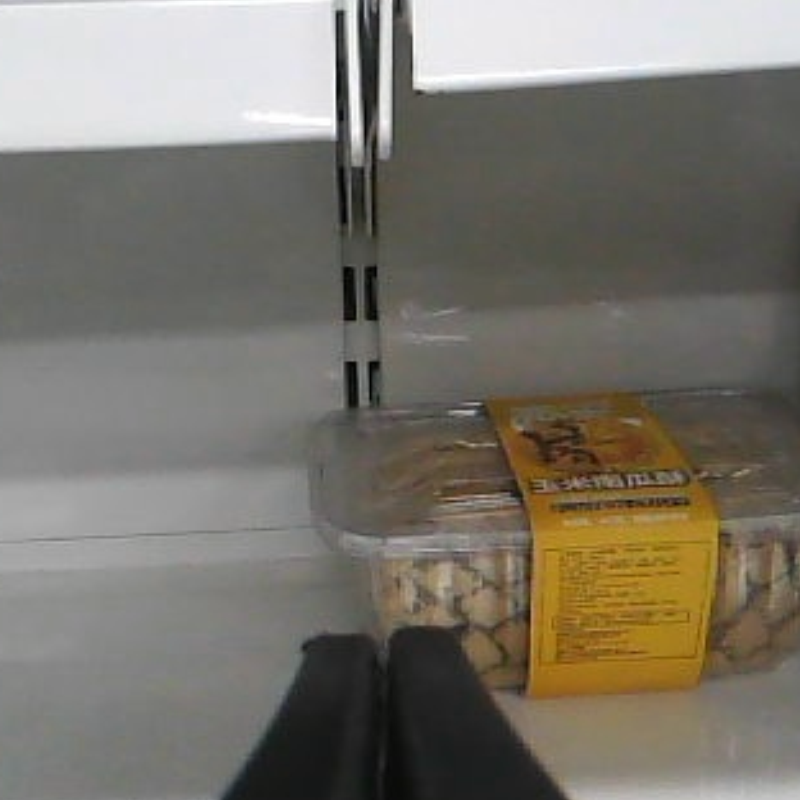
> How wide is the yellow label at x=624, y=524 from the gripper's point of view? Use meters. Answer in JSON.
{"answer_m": 0.071}
